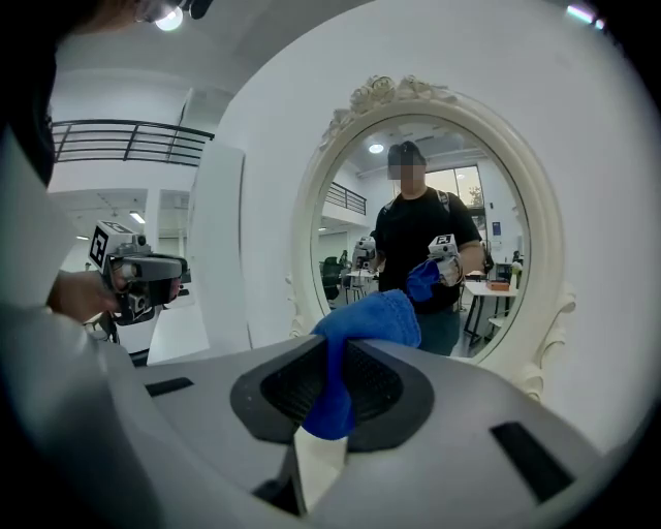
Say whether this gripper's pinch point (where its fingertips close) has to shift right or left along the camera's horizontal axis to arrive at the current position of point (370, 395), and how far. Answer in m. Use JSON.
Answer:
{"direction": "right", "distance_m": 0.030}

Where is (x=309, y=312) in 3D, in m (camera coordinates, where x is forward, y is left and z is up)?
(0.394, 0.063, -0.135)

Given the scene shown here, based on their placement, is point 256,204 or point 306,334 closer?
point 306,334

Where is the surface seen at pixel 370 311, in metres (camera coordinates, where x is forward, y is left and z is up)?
(0.102, -0.025, -0.035)

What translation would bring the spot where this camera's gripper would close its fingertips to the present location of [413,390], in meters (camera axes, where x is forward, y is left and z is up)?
(-0.057, -0.040, -0.001)

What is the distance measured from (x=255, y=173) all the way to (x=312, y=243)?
576 mm

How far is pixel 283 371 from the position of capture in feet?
0.22

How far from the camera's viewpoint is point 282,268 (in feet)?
1.78

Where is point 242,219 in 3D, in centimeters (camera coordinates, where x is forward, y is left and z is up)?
(80.8, 52.3, 23.8)

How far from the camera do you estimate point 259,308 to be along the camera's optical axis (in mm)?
717

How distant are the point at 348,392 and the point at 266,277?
0.61 metres

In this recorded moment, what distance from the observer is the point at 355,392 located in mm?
92

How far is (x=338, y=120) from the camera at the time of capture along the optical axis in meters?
0.28

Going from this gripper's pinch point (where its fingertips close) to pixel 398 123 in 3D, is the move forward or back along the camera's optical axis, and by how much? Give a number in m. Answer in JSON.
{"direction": "forward", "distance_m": 0.145}

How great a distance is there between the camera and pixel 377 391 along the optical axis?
0.240 ft

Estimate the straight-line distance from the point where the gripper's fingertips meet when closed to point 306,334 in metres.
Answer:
0.35

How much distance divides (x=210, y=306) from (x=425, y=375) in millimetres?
960

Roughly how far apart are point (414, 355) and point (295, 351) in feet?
0.23

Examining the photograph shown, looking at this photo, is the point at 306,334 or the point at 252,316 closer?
the point at 306,334

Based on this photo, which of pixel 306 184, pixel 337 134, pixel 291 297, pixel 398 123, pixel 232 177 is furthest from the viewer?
pixel 232 177

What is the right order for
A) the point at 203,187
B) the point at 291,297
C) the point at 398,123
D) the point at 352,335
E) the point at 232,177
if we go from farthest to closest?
the point at 232,177 > the point at 203,187 > the point at 291,297 > the point at 398,123 > the point at 352,335

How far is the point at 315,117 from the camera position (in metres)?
0.37

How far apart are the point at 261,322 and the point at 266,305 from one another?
0.15 meters

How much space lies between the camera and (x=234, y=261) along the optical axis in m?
0.81

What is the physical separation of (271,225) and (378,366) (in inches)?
23.80

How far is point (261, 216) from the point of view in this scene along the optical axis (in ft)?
2.08

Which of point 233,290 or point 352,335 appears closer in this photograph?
point 352,335
